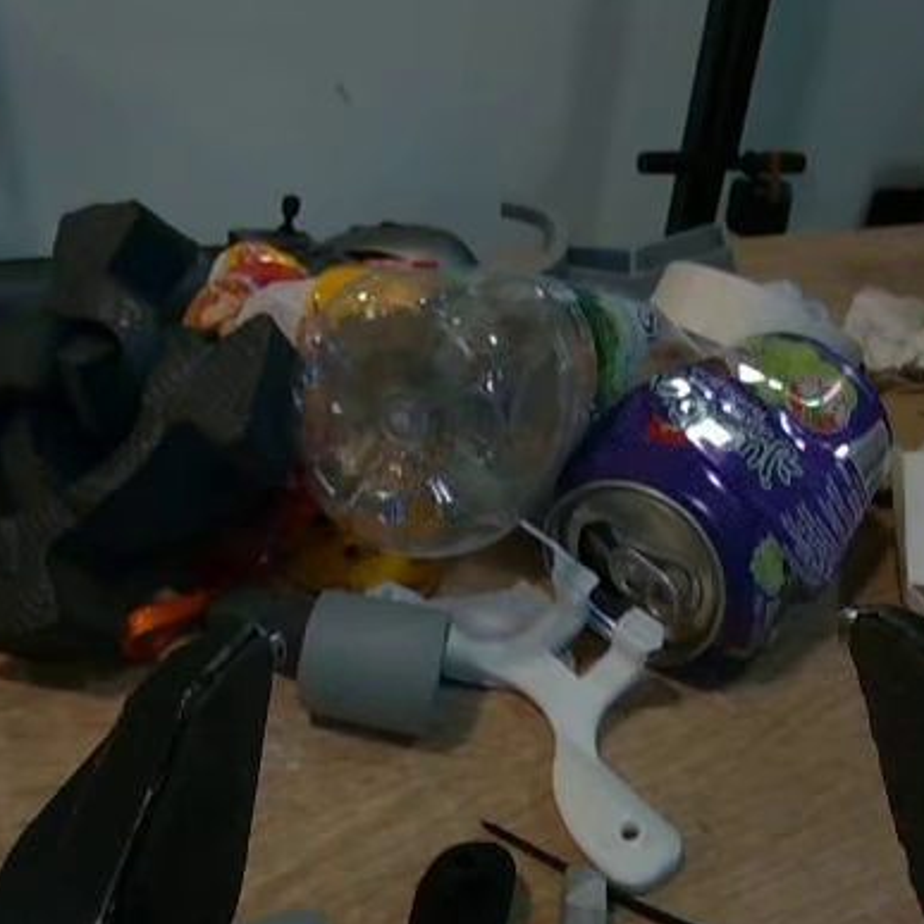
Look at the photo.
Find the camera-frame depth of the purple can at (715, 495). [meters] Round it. 0.23 meters
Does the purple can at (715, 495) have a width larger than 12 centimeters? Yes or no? No
